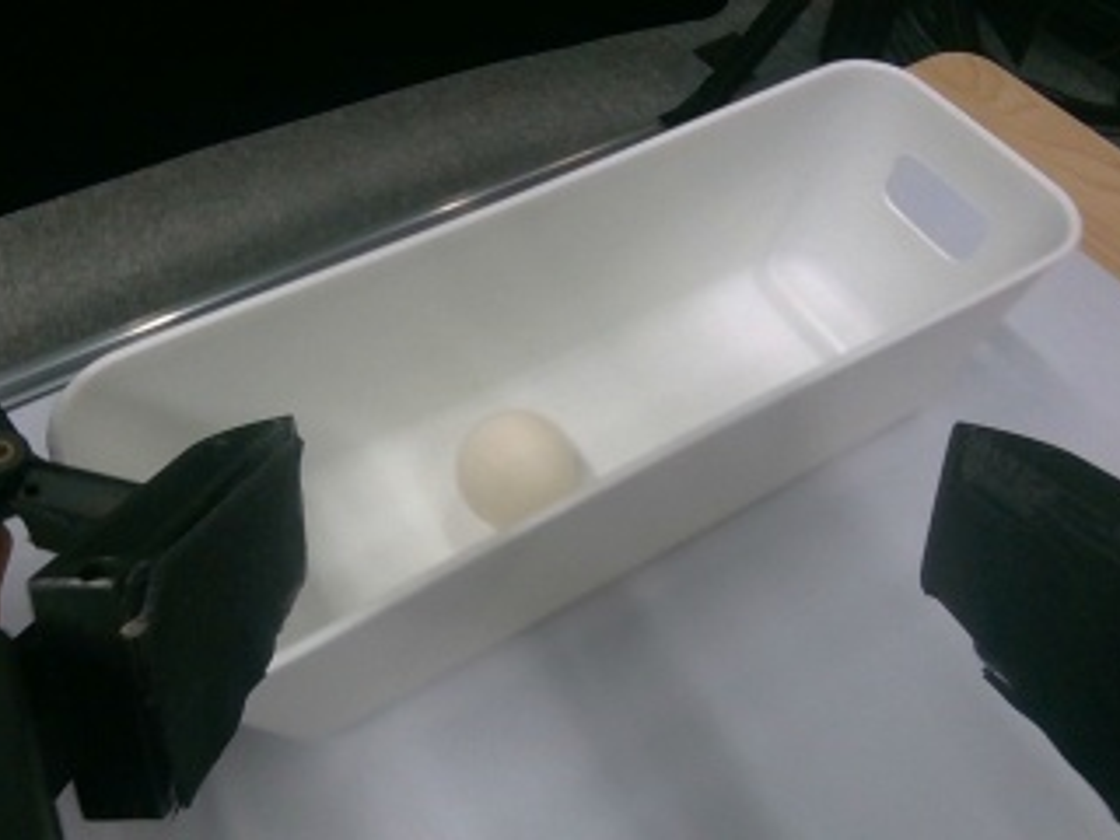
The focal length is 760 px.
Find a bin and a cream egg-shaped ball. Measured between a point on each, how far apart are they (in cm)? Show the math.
Bin: pixel (638, 509), depth: about 20.2 cm
Cream egg-shaped ball: pixel (519, 467), depth: about 26.6 cm
Difference in the image plane: about 3.4 cm
Depth difference = 26.6 - 20.2 = 6.4 cm
Straight-line distance = sqrt(difference in the image plane^2 + depth difference^2) = sqrt(3.4^2 + 6.4^2) = 7.2 cm
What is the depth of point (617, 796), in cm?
22.8
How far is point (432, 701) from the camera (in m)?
0.244
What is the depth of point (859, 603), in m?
0.255
